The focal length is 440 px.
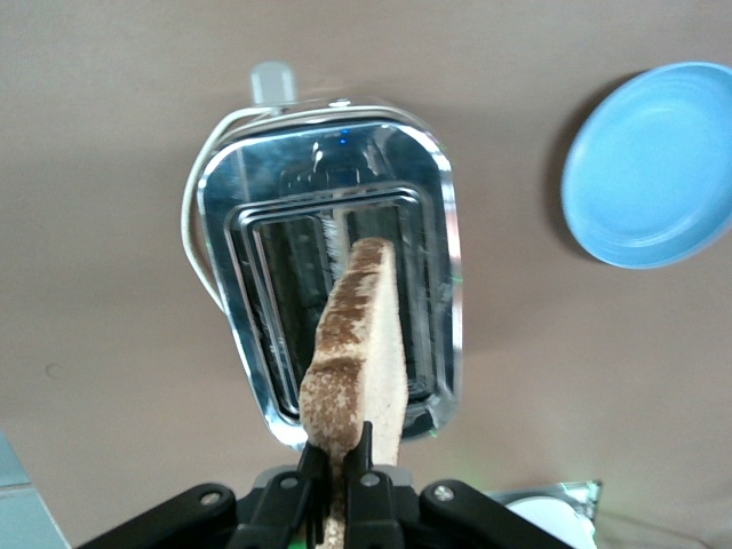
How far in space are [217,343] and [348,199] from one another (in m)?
0.32

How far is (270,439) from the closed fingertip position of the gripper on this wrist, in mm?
443

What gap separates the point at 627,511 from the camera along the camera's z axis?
26.58 inches

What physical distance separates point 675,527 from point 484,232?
620 mm

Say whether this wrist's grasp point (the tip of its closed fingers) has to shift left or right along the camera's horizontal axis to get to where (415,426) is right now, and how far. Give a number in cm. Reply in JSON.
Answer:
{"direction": "right", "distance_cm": 4.5}

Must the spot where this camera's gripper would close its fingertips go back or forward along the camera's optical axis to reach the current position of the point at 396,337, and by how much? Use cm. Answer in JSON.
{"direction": "forward", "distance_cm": 4.7}

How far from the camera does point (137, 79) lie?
384mm

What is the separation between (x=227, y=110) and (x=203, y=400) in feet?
1.10

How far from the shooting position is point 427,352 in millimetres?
310

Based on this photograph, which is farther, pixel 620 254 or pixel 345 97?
pixel 620 254

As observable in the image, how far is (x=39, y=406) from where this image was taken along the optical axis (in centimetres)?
52.2

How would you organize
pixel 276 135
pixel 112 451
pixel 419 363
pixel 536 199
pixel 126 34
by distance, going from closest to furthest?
pixel 276 135 → pixel 419 363 → pixel 126 34 → pixel 536 199 → pixel 112 451

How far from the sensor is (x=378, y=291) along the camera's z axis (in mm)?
185

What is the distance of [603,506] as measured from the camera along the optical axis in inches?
26.24

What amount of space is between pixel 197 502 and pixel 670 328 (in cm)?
59.2

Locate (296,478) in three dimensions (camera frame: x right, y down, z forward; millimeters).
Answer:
(-20, 54, 119)

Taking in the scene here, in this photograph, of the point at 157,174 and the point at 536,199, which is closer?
the point at 157,174

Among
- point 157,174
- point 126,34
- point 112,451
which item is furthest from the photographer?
point 112,451

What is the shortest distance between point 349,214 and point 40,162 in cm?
33.4

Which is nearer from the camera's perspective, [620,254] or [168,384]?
[620,254]

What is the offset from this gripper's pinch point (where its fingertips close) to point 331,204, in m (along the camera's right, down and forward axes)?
(-0.012, -0.106, 0.092)

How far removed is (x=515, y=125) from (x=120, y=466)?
2.040 ft

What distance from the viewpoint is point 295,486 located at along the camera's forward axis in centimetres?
11.6

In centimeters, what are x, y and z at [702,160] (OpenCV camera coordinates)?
(33.3, -11.8, 43.9)

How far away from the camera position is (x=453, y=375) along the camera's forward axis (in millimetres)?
322

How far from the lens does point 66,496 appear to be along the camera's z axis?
1.922 feet

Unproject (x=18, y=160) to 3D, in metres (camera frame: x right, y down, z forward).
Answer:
(-0.324, -0.109, 0.405)
